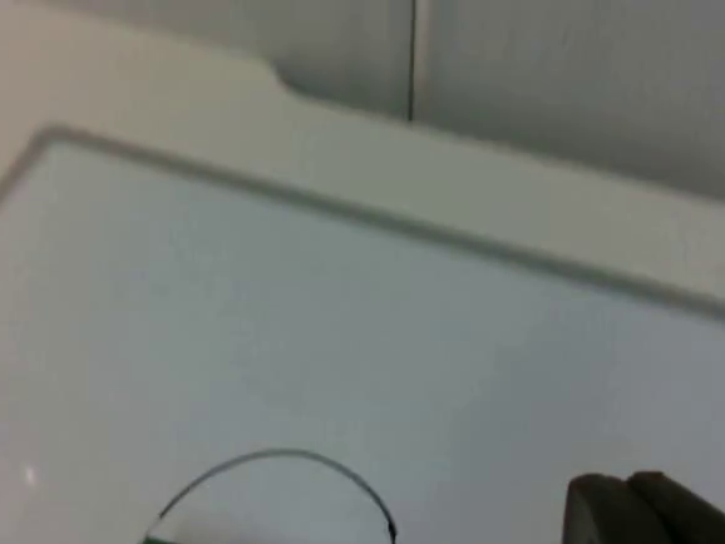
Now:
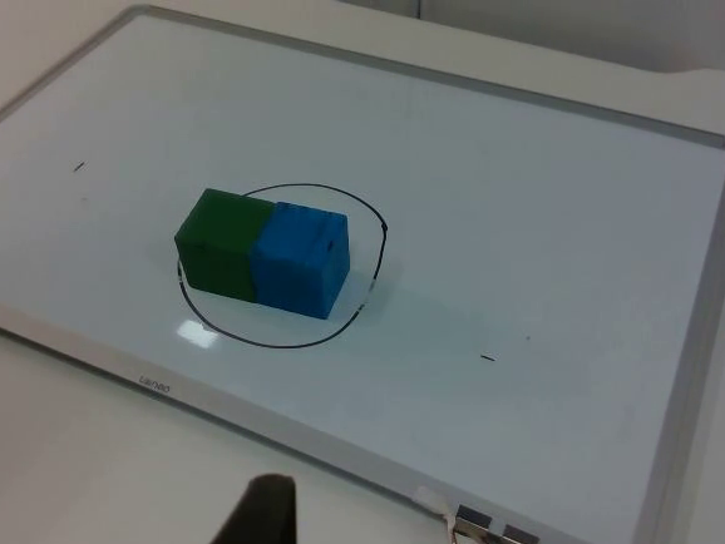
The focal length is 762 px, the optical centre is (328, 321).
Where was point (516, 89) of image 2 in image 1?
[539, 271]
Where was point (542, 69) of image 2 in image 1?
[569, 231]
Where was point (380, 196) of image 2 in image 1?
[381, 468]
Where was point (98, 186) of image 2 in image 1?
[12, 470]
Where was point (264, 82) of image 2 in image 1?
[220, 273]
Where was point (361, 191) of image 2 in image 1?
[356, 460]
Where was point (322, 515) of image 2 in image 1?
out of view
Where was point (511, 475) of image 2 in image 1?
out of view
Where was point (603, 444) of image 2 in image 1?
out of view
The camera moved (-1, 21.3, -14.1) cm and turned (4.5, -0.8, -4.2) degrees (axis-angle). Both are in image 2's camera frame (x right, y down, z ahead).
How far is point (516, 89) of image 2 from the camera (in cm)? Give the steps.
In image 1: (539, 271)
Lens distortion: small
With the camera's turn undone = (539, 271) rotated by (-4.5, 0.8, 4.2) degrees = (551, 347)
Parallax in y = 347 - 89 = 258 px
Pixels from centre = 347 - 321 = 26 px
Depth = (focal length · move down - pixels from centre · move ahead) / parallax = (762 · 21.3 - 26 · (-14.1)) / 258 = (16230.6 - (-366.6)) / 258 = 16597.2 / 258 = 64.3 cm
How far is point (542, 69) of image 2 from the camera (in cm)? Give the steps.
In image 1: (569, 231)
Lens distortion: small
With the camera's turn undone = (569, 231) rotated by (-4.5, 0.8, 4.2) degrees = (583, 309)
Parallax in y = 309 - 69 = 240 px
Pixels from centre = 309 - 321 = -12 px
Depth = (focal length · move down - pixels from centre · move ahead) / parallax = (762 · 21.3 - (-12) · (-14.1)) / 240 = (16230.6 - 169.2) / 240 = 16061.4 / 240 = 66.9 cm
